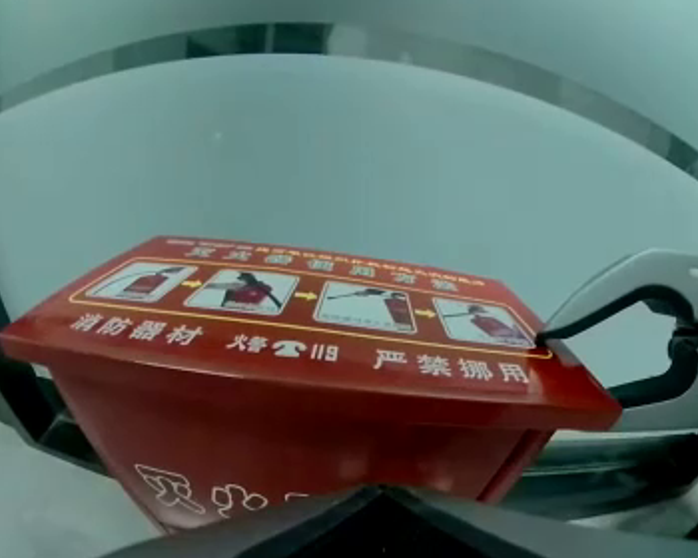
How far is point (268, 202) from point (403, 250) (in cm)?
18.2

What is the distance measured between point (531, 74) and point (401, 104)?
0.16 metres

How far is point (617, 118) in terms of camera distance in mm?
297

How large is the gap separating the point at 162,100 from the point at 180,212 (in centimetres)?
14.7

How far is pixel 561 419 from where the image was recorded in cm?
11.9

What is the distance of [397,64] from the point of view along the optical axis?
314 millimetres

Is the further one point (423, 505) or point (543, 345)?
point (543, 345)

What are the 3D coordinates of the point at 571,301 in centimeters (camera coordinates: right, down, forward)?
(13.6, 0.9, 15.7)

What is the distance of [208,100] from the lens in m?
0.34

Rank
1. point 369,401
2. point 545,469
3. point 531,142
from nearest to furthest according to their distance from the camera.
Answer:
point 369,401, point 531,142, point 545,469

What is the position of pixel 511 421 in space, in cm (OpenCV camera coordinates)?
(7.8, 6.6, 12.0)

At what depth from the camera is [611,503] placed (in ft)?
1.53

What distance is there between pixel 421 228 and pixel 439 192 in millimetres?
49

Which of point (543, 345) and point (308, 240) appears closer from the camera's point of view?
point (543, 345)

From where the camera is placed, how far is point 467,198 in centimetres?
36.0

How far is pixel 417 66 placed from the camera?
0.31m

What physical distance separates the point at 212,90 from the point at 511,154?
0.36 metres

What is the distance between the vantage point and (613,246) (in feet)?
1.16

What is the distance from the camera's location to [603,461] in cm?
51.8

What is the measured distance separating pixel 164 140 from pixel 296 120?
0.17 metres

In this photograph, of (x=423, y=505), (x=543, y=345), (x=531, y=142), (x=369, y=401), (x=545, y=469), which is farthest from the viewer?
(x=545, y=469)

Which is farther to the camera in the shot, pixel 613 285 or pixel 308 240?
pixel 308 240

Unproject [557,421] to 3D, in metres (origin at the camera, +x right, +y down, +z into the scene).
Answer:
(0.105, 0.069, 0.119)
